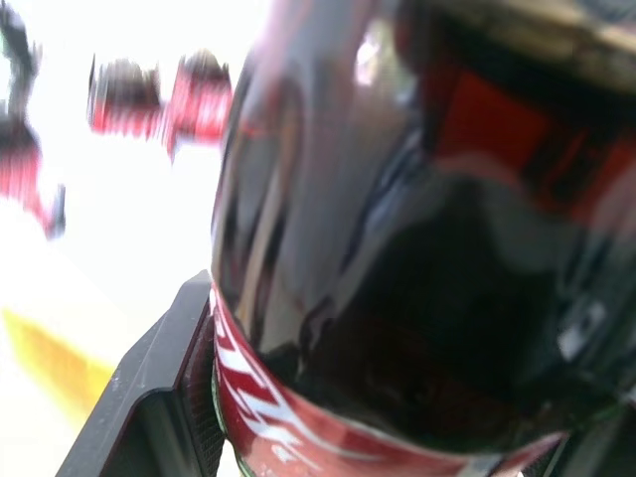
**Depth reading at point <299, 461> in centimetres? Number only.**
6.1

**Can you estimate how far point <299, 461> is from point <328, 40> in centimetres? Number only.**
6.3

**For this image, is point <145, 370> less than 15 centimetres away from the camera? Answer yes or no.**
Yes

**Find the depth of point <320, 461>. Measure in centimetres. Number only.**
5.9

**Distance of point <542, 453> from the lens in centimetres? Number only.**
6.5

